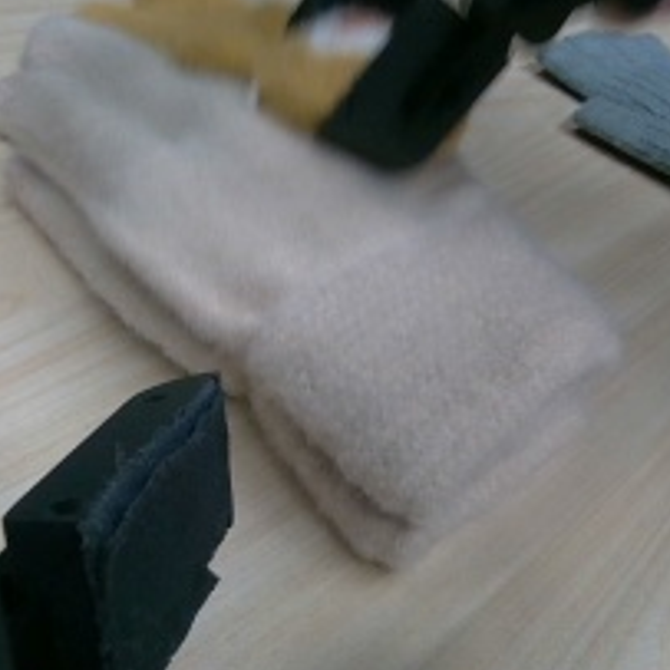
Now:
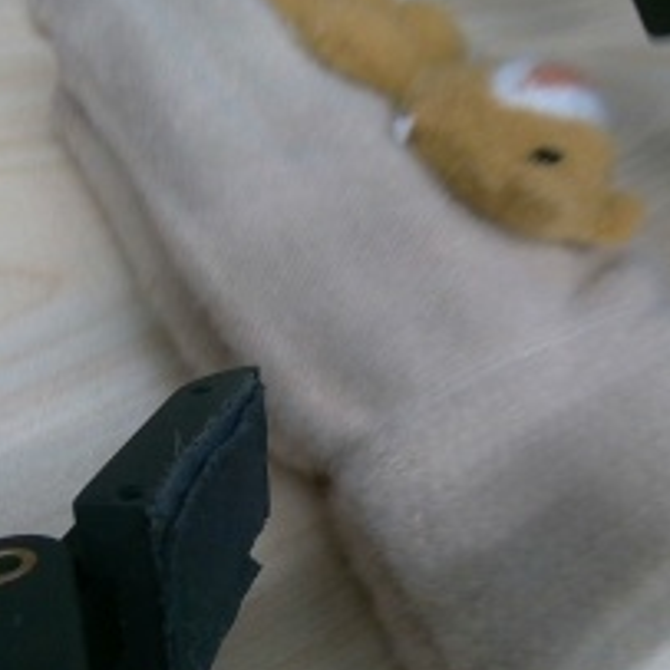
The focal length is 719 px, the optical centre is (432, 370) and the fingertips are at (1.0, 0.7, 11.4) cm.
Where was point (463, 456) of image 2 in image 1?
[331, 326]
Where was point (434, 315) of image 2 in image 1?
[297, 231]
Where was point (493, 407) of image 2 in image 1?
[352, 290]
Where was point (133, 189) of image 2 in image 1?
[73, 207]
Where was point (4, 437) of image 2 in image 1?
out of view
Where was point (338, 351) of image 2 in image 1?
[228, 272]
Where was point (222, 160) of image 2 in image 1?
[124, 159]
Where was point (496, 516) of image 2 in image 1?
[362, 362]
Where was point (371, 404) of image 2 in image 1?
[258, 305]
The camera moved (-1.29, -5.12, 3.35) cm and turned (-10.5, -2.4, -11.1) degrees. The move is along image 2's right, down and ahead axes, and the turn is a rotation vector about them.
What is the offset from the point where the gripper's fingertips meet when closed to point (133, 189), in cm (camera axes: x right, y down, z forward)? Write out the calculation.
In image 1: (73, 207)
Lens distortion: small
Corrected for the turn = (73, 207) rotated by (10.5, 2.4, 11.1) degrees = (139, -2)
Disparity in y = -2 - 189 = -191 px
Pixels from centre = -2 - 370 = -372 px
Depth = (focal length * move down - pixels from centre * move ahead) / disparity = (719 * (-5.12) - (-372) * 3.35) / (-191) = (-3681.28 - (-1246.2)) / (-191) = -2435.08 / (-191) = 12.7 cm
Right of the camera = (x - centre x) * depth / focal length = (133 - 432) * 12.7 / 719 = -5.3 cm
Down from the camera = (y - centre y) * depth / focal length = (189 - 370) * 12.7 / 719 = -3.2 cm
Offset = (right, down, depth) - fingertips = (-5.3, -3.2, 12.7) - (1.0, 0.7, 11.4) = (-6.3, -3.9, 1.3) cm
Between the fingers? no
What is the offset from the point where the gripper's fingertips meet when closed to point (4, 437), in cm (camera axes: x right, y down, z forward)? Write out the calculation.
In image 1: out of view, so can't triangulate
Depth ≈ 12.5 cm
Right of the camera = (x - centre x) * depth / focal length = (4 - 432) * 12.5 / 719 = -7.4 cm
Down from the camera = (y - centre y) * depth / focal length = (437 - 370) * 12.5 / 719 = 1.2 cm
Offset = (right, down, depth) - fingertips = (-7.4, 1.2, 12.5) - (1.0, 0.7, 11.4) = (-8.4, 0.5, 1.1) cm
Between the fingers? no
